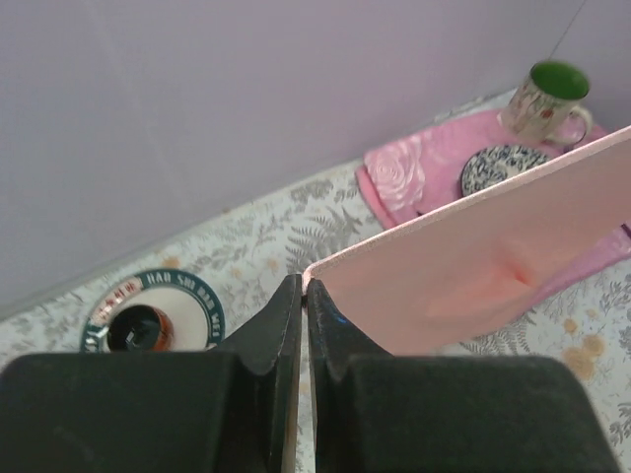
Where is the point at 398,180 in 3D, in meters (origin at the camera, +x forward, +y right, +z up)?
(0.674, 0.159, 0.103)

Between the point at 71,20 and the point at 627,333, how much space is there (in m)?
0.806

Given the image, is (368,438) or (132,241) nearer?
(368,438)

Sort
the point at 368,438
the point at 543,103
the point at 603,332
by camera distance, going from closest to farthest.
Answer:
the point at 368,438
the point at 603,332
the point at 543,103

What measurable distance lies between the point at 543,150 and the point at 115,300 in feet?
2.608

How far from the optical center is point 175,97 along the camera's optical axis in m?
0.458

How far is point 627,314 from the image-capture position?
588 millimetres

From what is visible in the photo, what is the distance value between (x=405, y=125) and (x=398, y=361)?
2.568ft

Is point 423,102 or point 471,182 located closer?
point 471,182

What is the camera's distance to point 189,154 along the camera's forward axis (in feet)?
1.769

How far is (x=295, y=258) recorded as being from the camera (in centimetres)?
62.3

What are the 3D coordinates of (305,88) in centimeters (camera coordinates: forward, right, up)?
(54.9, -0.4, 21.6)

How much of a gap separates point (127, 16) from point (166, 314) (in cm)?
37.6

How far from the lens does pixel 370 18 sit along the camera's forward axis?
0.510 m

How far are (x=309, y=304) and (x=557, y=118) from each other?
2.490ft

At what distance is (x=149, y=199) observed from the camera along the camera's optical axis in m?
0.568

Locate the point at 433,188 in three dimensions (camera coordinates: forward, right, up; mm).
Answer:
(683, 222, 91)

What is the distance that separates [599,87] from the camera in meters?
0.756

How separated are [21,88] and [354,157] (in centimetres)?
52.9

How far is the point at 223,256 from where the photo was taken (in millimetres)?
621

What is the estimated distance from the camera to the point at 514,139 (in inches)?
29.31

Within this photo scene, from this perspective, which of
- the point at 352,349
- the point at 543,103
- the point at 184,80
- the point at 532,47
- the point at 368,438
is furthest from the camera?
the point at 532,47
